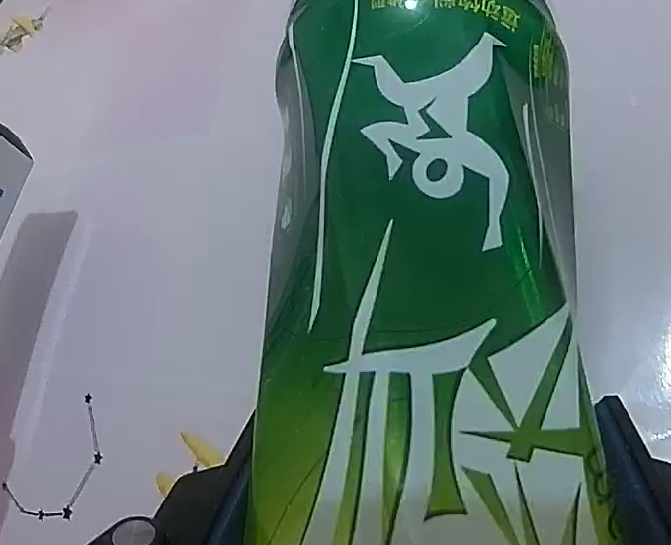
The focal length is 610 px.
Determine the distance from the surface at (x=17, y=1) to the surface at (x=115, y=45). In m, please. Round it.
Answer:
About 0.23 m
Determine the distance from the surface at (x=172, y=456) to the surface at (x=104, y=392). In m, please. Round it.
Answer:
About 0.05 m
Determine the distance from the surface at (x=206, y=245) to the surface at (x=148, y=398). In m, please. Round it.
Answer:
About 0.06 m
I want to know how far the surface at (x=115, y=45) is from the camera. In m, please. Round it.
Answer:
About 0.32 m
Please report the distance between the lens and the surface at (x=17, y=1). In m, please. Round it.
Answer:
About 0.45 m
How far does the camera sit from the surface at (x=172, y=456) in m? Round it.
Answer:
About 0.20 m
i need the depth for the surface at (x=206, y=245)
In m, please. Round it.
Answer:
About 0.22 m
